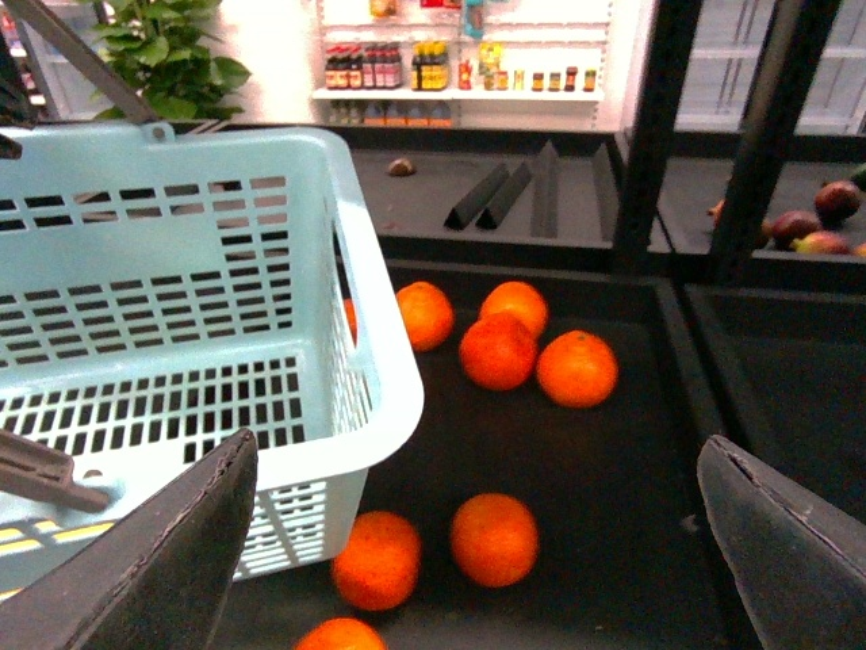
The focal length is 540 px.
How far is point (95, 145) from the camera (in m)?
0.36
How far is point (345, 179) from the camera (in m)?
0.34
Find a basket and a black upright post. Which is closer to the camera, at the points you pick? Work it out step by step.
Basket: pixel (366, 352), depth ~ 25.5 cm
Black upright post: pixel (650, 134), depth ~ 71.1 cm
Compare the depths: 25.5 < 71.1
Answer: basket
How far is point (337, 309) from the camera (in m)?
0.35
